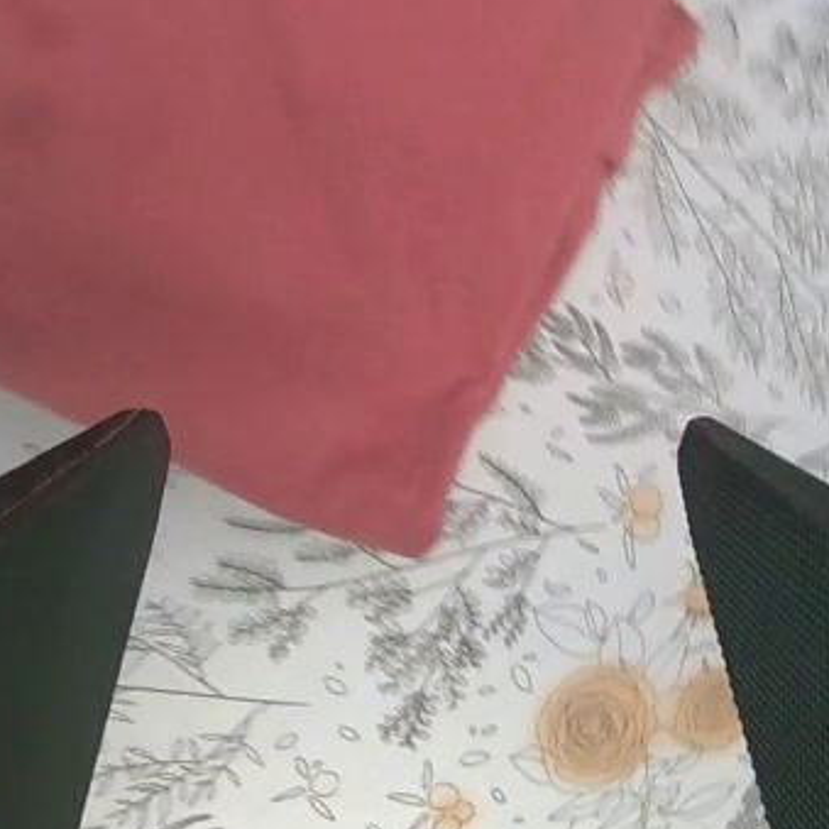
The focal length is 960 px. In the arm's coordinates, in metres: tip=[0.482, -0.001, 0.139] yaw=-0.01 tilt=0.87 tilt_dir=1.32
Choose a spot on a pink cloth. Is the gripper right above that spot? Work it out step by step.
Pink cloth: pixel (179, 69)
Where the gripper would land: (304, 373)
Error right in the image ≈ -0.033 m
Error up in the image ≈ 0.077 m
Image right, in the arm's axes = (cos(yaw), sin(yaw)) = (cos(-0.01), sin(-0.01)) = (1.000, -0.010)
Image up, in the arm's axes = (-sin(yaw), cos(yaw)) = (0.010, 1.000)
Move = error right · image right + error up · image up = -0.033 · (1.000, -0.010) + 0.077 · (0.010, 1.000) = (-0.032, 0.077) m
Target = tip + move = (0.482, -0.001) + (-0.032, 0.077) = (0.450, 0.076) m
Distance to move = √((-0.032)² + 0.077²) = 0.083 m
Lined up (within 0.02 m)? 0.083 ≥ 0.02, so no
